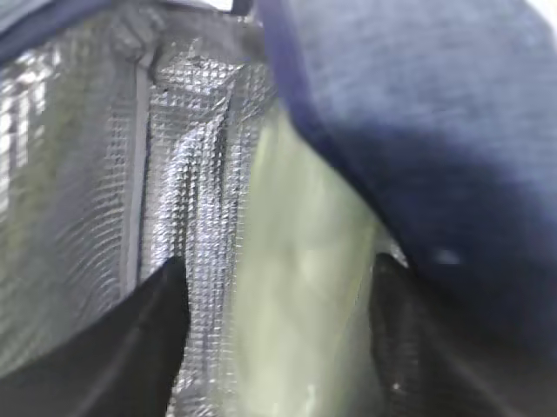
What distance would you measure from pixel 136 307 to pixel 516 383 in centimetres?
7.0

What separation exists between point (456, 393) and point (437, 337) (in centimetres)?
1.6

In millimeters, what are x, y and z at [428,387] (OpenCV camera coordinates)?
(25, 32, 71)

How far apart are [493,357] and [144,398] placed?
0.192 feet

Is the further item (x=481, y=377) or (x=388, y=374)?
(x=388, y=374)

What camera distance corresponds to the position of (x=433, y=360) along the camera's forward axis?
7.4 cm

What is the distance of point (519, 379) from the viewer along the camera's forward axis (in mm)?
65

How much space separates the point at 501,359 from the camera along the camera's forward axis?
7.1cm

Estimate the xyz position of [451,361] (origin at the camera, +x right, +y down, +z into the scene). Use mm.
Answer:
(28, 28, 71)

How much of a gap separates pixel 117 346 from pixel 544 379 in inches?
2.73

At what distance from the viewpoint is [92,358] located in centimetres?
7.2

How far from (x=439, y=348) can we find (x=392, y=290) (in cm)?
2.4

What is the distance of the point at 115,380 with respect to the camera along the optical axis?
2.61 inches

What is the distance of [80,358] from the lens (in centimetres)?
7.1

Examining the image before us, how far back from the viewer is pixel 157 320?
88mm

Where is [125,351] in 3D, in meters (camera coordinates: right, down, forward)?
(-0.027, 0.028, 0.074)

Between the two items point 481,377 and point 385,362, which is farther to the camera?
point 385,362

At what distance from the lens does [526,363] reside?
0.071m

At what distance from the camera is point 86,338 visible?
0.079 metres
